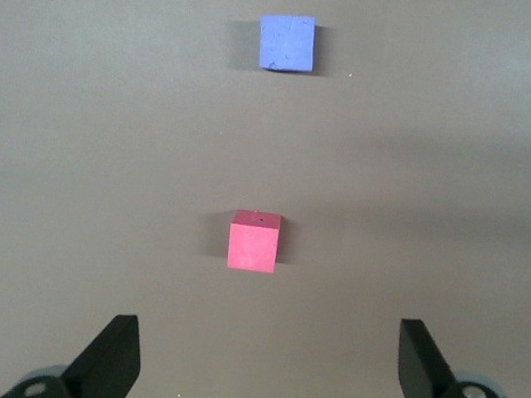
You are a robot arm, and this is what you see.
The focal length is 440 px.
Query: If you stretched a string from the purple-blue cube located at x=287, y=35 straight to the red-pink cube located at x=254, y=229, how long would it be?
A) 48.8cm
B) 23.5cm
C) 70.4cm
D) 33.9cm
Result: B
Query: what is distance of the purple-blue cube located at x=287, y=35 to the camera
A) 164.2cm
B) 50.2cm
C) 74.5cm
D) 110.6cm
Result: B
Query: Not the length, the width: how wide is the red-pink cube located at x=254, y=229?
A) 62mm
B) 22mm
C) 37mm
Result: A
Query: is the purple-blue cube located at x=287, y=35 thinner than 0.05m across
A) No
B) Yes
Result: A
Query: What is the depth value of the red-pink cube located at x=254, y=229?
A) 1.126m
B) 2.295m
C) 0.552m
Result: C
